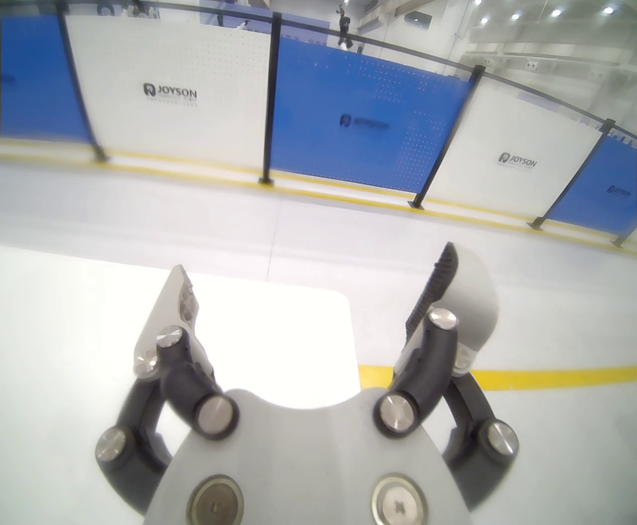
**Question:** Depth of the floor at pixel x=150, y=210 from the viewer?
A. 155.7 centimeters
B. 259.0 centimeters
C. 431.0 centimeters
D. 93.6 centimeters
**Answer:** A

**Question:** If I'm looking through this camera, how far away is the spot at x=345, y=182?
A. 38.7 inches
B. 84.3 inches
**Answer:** B

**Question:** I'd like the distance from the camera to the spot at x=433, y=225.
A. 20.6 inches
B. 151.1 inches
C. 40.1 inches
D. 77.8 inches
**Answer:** D

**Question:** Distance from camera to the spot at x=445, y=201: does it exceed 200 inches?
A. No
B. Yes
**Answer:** A

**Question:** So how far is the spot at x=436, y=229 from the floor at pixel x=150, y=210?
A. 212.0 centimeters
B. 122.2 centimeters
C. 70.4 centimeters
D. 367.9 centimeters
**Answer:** A

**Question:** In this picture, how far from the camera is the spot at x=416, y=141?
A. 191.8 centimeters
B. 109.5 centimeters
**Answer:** A

